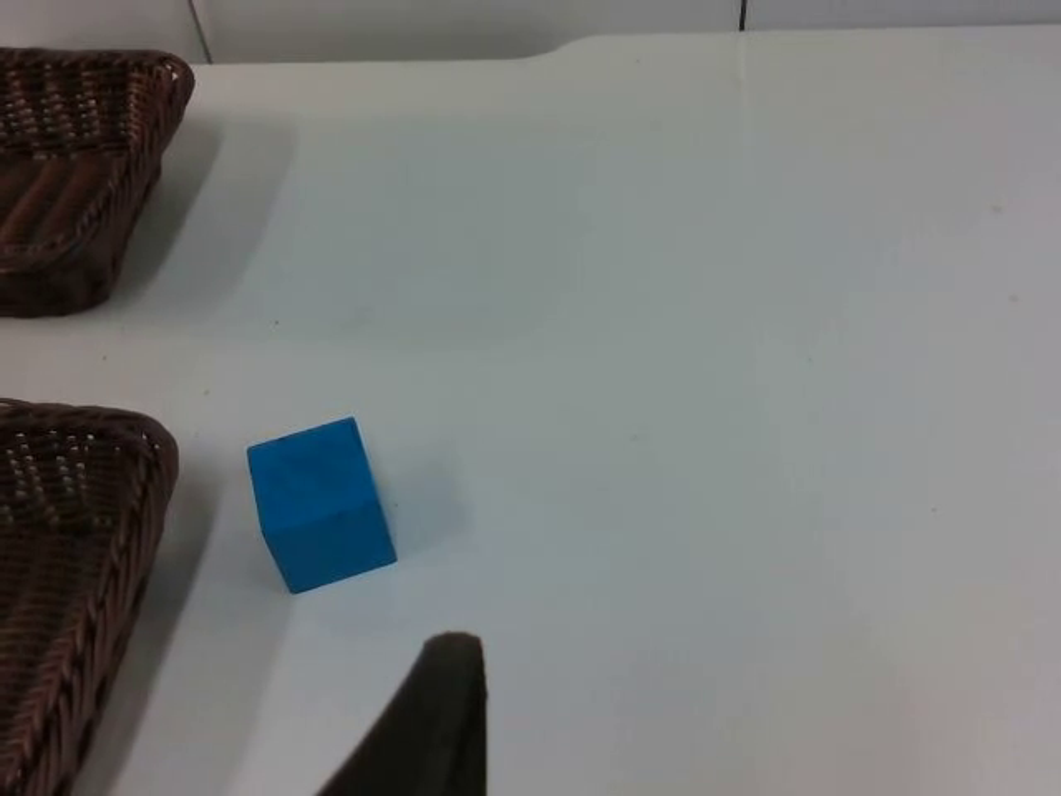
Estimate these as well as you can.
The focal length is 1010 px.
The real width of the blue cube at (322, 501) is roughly 2 in.
